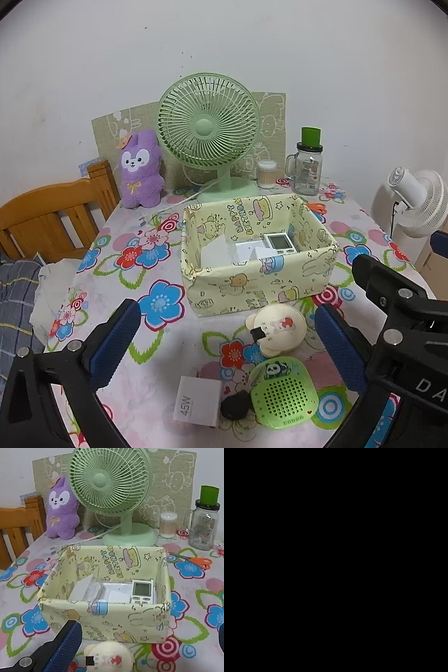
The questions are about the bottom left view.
Query: does the spot at pixel column 193, row 520 sit closer to the lens than the cream bear case at column 107, row 663 does
Result: No
Query: Please give distance of the cream bear case at column 107, row 663 from the spot at pixel column 33, row 646. No need to be exact.
Result: About 0.15 m
Query: I'd like to know which is nearer the camera: the spot at pixel column 141, row 449 or the spot at pixel column 33, row 646.
Result: The spot at pixel column 33, row 646
Query: How far away from the viewer does the spot at pixel column 129, row 661 sit? No need to be exact.
Result: About 0.25 m
Query: Any idea how far the spot at pixel column 129, row 661 is from the spot at pixel column 193, row 520? No need to be exact.
Result: About 0.42 m
